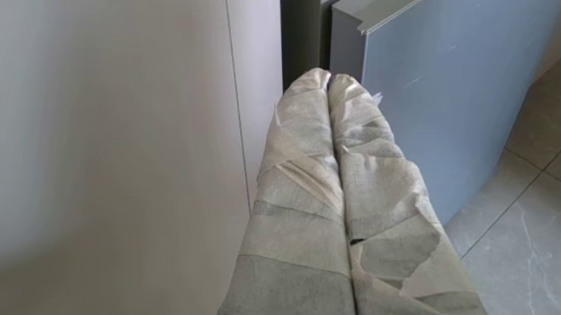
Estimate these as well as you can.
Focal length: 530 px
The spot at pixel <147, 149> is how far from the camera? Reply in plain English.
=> The distance from the camera to the spot at pixel <147, 149> is 507 mm.
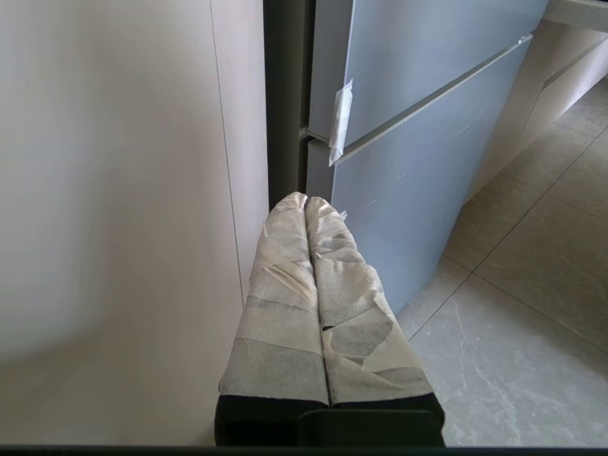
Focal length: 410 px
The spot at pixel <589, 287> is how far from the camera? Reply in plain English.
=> The distance from the camera to the spot at pixel <589, 287> is 1441 mm.
